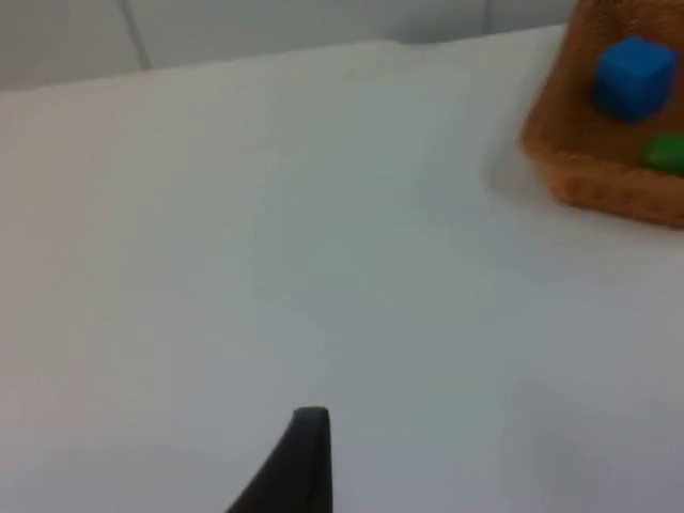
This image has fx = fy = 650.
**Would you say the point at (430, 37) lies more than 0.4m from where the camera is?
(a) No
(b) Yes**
(b) Yes

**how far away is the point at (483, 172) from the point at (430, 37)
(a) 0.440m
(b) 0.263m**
(b) 0.263m

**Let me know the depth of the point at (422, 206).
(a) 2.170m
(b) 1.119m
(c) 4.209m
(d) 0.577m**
(d) 0.577m

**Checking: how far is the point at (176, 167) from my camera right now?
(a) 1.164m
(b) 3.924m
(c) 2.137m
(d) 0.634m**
(d) 0.634m

